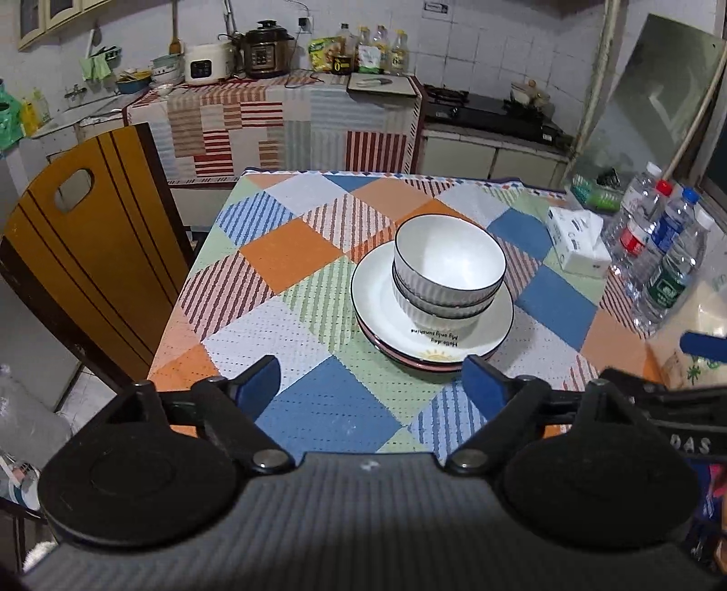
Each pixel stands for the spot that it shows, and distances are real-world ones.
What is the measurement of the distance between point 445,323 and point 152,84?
1.887 m

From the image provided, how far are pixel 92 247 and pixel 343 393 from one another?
50.0cm

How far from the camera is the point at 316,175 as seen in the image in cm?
69.7

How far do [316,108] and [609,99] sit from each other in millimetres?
1172

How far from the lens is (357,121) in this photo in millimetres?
1309

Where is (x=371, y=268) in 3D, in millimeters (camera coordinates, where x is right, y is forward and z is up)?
(5, 441, 13)

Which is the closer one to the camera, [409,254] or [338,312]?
[409,254]

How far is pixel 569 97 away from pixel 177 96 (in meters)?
1.958

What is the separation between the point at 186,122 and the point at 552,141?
5.605 feet

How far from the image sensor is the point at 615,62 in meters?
0.850

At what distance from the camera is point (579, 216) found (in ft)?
1.813

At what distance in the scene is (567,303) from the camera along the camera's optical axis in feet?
1.570

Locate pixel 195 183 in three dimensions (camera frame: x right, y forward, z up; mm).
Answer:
(-849, 1478, 470)

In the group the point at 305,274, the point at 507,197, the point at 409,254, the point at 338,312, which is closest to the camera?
the point at 409,254

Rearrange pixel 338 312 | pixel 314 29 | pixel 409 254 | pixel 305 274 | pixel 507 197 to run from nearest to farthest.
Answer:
pixel 409 254
pixel 338 312
pixel 305 274
pixel 507 197
pixel 314 29

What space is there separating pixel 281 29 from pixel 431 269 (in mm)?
1526

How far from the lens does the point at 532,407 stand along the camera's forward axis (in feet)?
0.253

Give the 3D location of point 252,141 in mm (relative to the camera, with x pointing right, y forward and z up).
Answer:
(-508, 1350, 608)

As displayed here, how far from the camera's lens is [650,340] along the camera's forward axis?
1.325 ft

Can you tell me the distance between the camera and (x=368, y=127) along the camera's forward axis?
132.5 cm

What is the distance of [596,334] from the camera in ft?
1.429

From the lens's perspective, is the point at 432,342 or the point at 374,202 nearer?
the point at 432,342

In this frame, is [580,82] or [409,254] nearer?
[409,254]
